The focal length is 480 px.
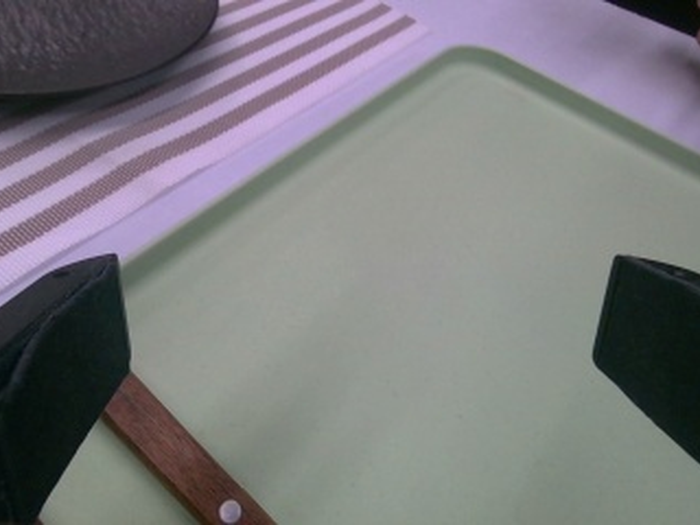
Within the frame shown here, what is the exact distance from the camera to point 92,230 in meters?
0.192

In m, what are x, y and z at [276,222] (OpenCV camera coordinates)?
(-0.033, -0.018, 0.213)

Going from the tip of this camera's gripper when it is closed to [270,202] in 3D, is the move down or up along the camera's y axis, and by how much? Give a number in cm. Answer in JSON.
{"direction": "up", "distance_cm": 3.0}

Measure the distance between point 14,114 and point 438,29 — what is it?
0.983ft

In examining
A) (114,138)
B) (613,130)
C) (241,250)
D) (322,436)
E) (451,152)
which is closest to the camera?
(322,436)

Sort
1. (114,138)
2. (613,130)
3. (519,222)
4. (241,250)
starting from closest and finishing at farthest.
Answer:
1. (241,250)
2. (114,138)
3. (519,222)
4. (613,130)

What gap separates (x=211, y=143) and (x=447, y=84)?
0.164 meters

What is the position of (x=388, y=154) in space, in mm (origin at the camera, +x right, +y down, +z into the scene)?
(20, -59, 260)

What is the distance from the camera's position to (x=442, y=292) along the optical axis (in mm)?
211

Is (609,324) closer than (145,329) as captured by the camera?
Yes

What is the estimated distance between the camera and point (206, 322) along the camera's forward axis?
176 millimetres

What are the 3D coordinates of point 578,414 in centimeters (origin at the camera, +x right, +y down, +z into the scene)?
(8.8, 5.9, 19.1)

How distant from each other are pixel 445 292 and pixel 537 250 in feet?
0.198

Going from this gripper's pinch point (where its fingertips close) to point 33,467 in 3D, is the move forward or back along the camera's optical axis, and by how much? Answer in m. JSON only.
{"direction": "back", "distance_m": 0.052}

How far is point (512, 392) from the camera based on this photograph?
0.189 metres

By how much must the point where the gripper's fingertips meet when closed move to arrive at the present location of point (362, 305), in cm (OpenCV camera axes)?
(0.4, 1.6, 8.5)

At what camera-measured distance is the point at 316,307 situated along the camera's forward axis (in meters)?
0.192

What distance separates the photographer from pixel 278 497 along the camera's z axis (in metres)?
0.147

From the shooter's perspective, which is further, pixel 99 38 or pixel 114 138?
pixel 99 38

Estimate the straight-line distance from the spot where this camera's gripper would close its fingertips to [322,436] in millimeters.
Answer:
76

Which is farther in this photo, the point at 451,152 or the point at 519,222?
the point at 451,152

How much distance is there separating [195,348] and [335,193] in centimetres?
10.4

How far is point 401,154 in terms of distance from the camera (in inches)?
10.35

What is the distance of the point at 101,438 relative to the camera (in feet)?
0.470

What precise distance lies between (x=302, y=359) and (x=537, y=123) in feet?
0.745

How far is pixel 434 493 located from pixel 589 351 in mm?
98

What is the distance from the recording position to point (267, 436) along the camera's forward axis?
157 millimetres
